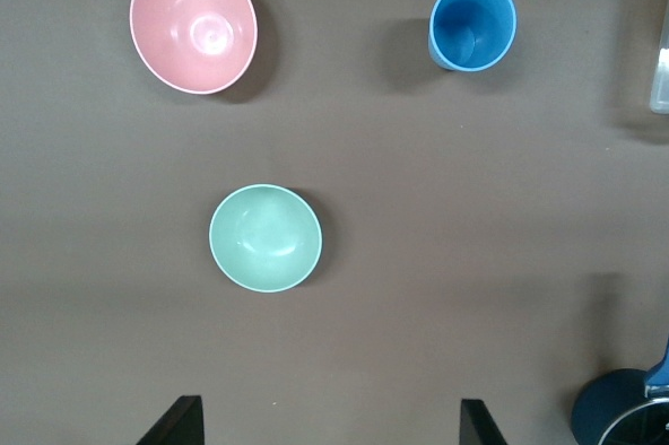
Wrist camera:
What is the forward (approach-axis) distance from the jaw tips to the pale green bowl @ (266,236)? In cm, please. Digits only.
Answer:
43.0
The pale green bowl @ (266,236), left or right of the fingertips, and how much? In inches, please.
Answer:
left 4.6
